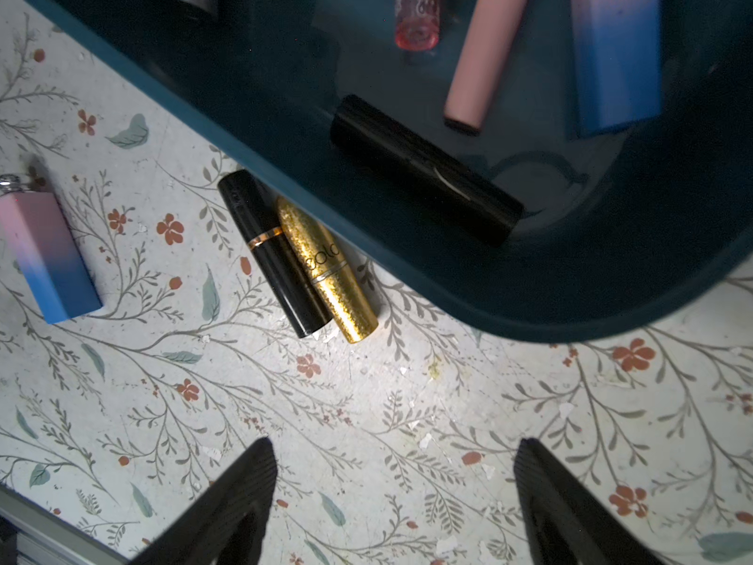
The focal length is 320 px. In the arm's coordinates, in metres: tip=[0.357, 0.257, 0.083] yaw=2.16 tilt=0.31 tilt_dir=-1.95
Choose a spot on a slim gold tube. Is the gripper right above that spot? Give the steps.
Slim gold tube: pixel (318, 252)
Going straight down, the gripper lands at: (427, 352)
Gap right in the picture ≈ -0.048 m
Gap up in the picture ≈ 0.050 m
Picture right, in the arm's axes = (cos(yaw), sin(yaw)) = (cos(2.16), sin(2.16)) = (-0.556, 0.831)
Picture up, in the arm's axes = (-sin(yaw), cos(yaw)) = (-0.831, -0.556)
Move = gap right · picture right + gap up · picture up = -0.048 · (-0.556, 0.831) + 0.050 · (-0.831, -0.556) = (-0.015, -0.068) m
Target = tip + move = (0.357, 0.257) + (-0.015, -0.068) = (0.342, 0.189) m
Distance to move = √((-0.015)² + (-0.068)²) = 0.070 m
Lined up (within 0.02 m)? 0.070 ≥ 0.02, so no
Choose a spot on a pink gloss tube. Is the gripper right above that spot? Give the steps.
Pink gloss tube: pixel (494, 22)
Going straight down, the gripper lands at: (427, 352)
Gap right in the picture ≈ 0.023 m
Gap up in the picture ≈ 0.126 m
Picture right, in the arm's axes = (cos(yaw), sin(yaw)) = (cos(2.16), sin(2.16)) = (-0.556, 0.831)
Picture up, in the arm's axes = (-sin(yaw), cos(yaw)) = (-0.831, -0.556)
Move = gap right · picture right + gap up · picture up = 0.023 · (-0.556, 0.831) + 0.126 · (-0.831, -0.556) = (-0.117, -0.051) m
Target = tip + move = (0.357, 0.257) + (-0.117, -0.051) = (0.240, 0.206) m
Distance to move = √((-0.117)² + (-0.051)²) = 0.128 m
Lined up (within 0.02 m)? 0.128 ≥ 0.02, so no
